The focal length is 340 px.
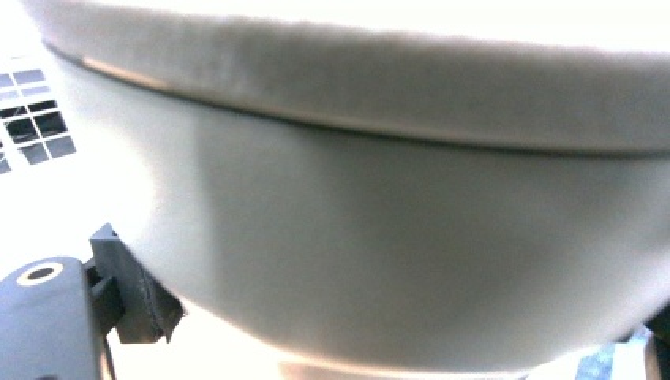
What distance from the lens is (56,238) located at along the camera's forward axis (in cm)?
31.3

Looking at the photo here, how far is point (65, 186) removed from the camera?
38.3 cm

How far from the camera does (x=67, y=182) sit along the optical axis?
1.278ft

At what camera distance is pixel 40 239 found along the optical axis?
0.310m

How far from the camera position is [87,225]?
1.077ft

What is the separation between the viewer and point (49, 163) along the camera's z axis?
1.381 ft

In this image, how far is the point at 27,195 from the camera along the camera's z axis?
36.5 centimetres
